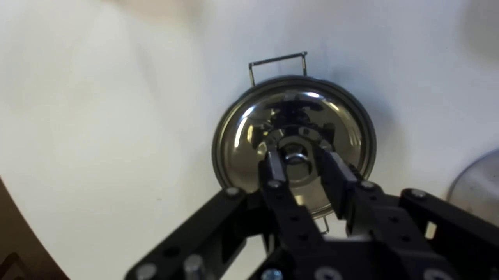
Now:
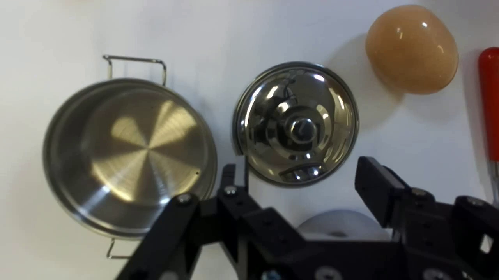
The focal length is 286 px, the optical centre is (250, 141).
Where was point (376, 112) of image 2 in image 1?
out of view
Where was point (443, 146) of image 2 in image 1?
out of view
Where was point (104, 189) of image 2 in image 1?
hidden
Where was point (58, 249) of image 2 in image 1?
hidden
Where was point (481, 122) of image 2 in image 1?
out of view
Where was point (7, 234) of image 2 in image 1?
hidden
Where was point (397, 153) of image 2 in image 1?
out of view
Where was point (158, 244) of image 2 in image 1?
on the gripper
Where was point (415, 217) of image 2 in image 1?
on the gripper
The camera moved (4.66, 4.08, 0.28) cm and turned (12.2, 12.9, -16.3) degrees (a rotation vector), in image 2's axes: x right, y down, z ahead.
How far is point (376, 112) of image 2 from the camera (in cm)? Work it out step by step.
Match in image 1: out of view, so can't triangulate
Depth by eye ≈ 20.8 cm
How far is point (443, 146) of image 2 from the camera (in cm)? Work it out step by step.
Match in image 1: out of view, so can't triangulate
Depth by eye ≈ 21.8 cm
